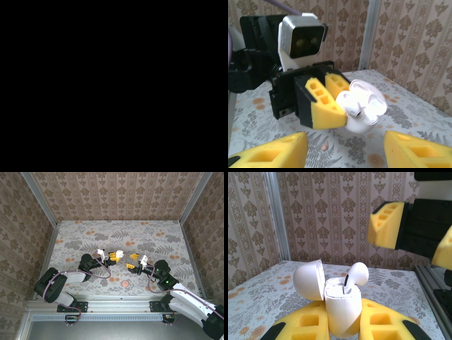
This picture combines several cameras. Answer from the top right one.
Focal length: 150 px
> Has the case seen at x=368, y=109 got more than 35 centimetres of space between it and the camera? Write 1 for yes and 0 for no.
0
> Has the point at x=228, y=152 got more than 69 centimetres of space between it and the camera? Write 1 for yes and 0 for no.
0
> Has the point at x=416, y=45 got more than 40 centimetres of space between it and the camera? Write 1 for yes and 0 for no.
1
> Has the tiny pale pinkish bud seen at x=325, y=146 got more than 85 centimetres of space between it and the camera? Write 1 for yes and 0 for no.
0
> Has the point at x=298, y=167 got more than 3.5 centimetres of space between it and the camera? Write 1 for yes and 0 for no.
1
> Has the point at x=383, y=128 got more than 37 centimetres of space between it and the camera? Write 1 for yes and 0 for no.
1
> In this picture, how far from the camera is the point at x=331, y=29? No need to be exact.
78 centimetres
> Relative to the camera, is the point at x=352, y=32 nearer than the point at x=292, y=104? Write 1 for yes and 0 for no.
0
